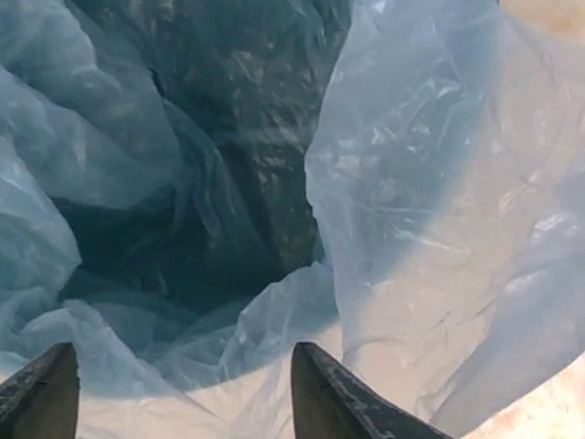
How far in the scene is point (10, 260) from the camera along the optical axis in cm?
23.8

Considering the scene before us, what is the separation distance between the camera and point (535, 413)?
0.45 m

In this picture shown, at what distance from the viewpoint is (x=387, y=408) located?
10.7cm

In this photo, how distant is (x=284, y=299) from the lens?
0.694ft

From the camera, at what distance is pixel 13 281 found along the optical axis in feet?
0.78

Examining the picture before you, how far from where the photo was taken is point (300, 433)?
0.14 m

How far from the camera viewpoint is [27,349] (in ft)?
0.72

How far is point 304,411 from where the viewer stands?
0.14 metres
